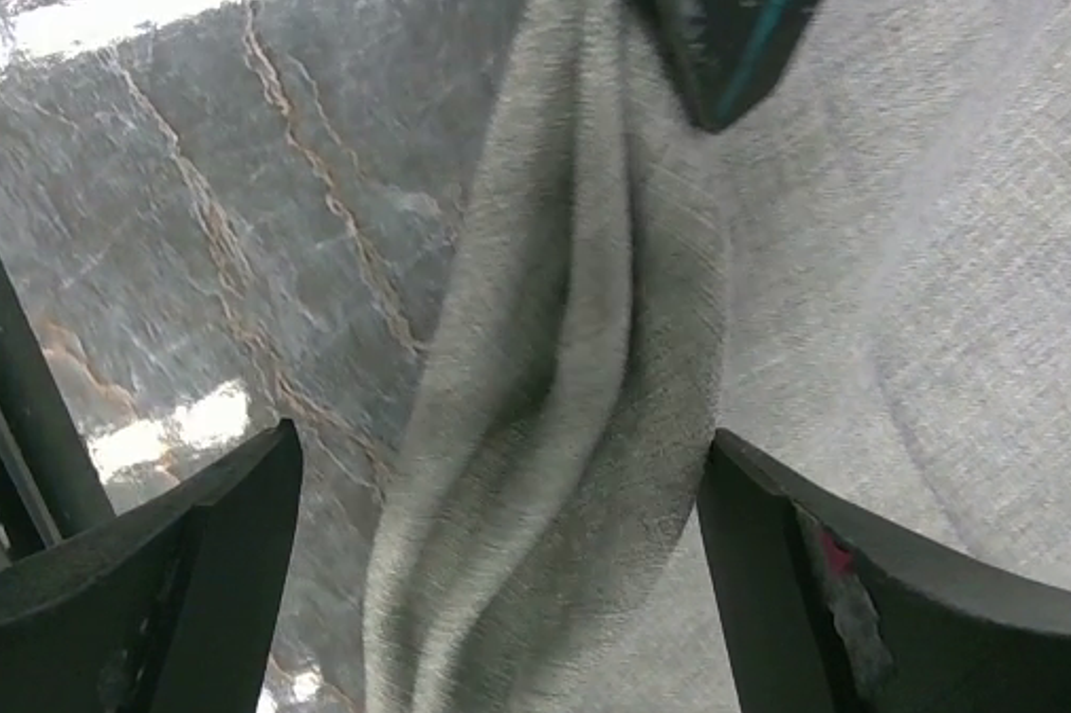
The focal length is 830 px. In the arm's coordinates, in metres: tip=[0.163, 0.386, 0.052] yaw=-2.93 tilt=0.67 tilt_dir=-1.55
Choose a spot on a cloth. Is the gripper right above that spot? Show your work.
Cloth: pixel (921, 265)
Where the gripper would land: (479, 410)
Error right in the picture ≈ 0.108 m
Error up in the picture ≈ 0.026 m
Picture right, in the arm's axes = (cos(yaw), sin(yaw)) = (cos(-2.93), sin(-2.93)) = (-0.978, -0.210)
Picture up, in the arm's axes = (-sin(yaw), cos(yaw)) = (0.210, -0.978)
Move = error right * picture right + error up * picture up = 0.108 * (-0.978, -0.210) + 0.026 * (0.210, -0.978) = (-0.100, -0.048) m
Goal = tip + move = (0.163, 0.386) + (-0.100, -0.048) = (0.063, 0.338) m
Distance to move = sqrt((-0.100)^2 + (-0.048)^2) = 0.111 m
Lined up (within 0.02 m)? 0.111 >= 0.02, so no
